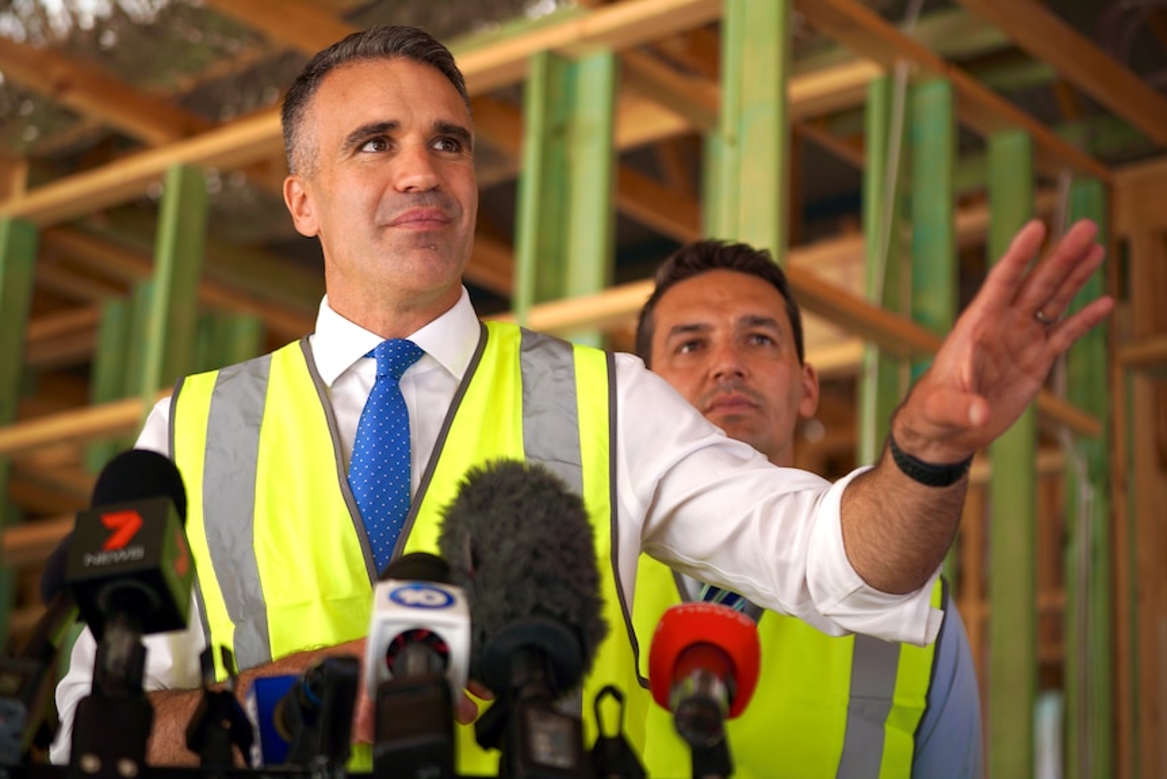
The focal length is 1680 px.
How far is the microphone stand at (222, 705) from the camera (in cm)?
132.3
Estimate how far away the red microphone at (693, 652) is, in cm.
124.2
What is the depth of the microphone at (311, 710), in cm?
121.6
